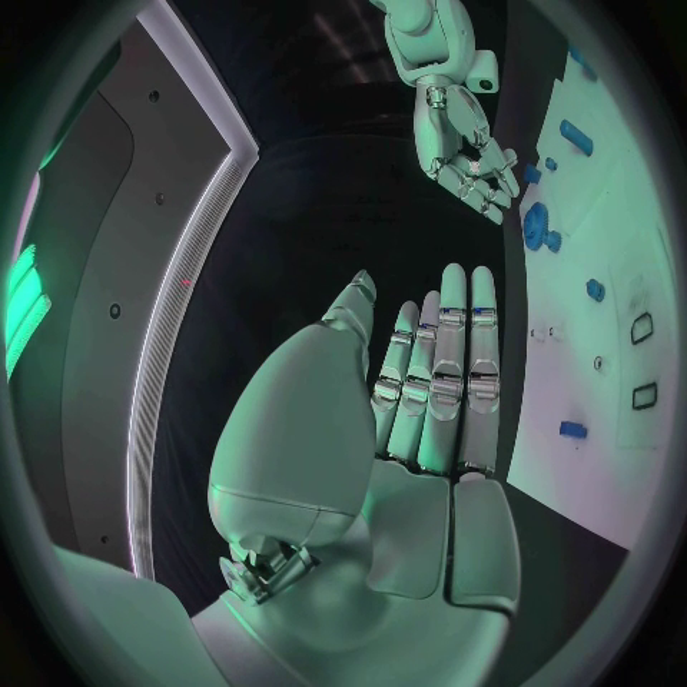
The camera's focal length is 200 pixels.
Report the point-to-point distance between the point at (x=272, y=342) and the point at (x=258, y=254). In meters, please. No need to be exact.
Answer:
0.39
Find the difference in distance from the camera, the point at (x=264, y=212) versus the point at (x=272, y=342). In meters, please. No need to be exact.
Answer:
0.21
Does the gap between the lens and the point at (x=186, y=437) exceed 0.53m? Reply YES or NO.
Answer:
YES.
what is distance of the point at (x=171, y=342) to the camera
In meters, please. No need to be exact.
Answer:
0.97
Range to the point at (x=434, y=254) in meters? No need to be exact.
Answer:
0.56
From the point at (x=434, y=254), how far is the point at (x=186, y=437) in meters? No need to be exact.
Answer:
1.21
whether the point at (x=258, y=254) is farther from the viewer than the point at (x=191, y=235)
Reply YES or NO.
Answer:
NO.
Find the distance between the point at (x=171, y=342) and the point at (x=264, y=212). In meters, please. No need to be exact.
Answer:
0.91
